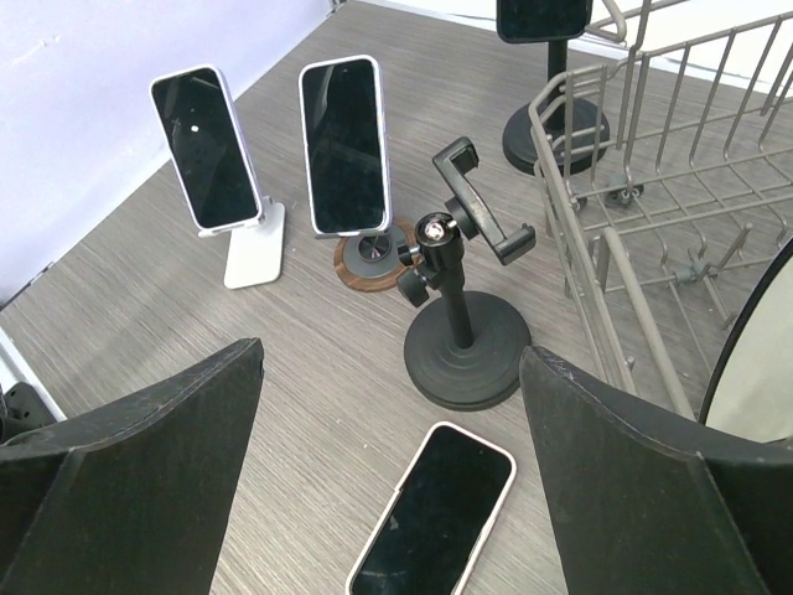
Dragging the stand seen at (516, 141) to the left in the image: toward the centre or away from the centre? Toward the centre
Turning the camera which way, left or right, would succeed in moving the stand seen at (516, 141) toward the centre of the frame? Right
